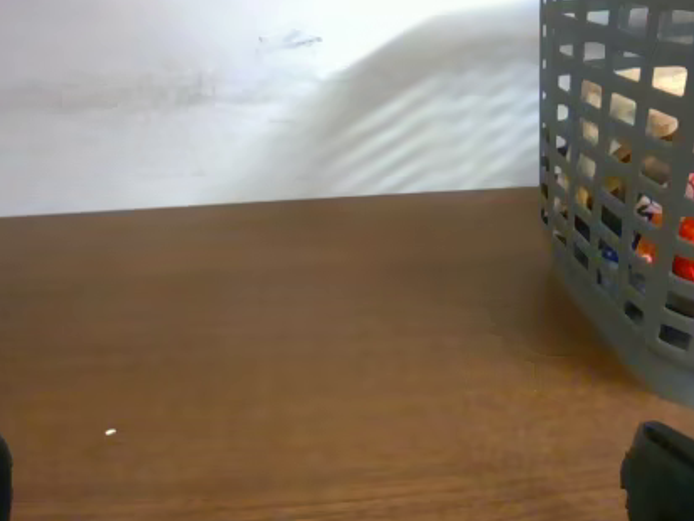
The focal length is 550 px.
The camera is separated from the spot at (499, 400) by 34.0 cm.
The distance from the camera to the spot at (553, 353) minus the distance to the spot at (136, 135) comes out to -21.8 cm.
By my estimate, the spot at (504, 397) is 34.2 cm from the camera.
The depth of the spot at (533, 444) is 30.8 cm.
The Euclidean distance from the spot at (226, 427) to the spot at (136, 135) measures 38.3 cm.
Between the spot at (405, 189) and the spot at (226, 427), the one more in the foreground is the spot at (226, 427).
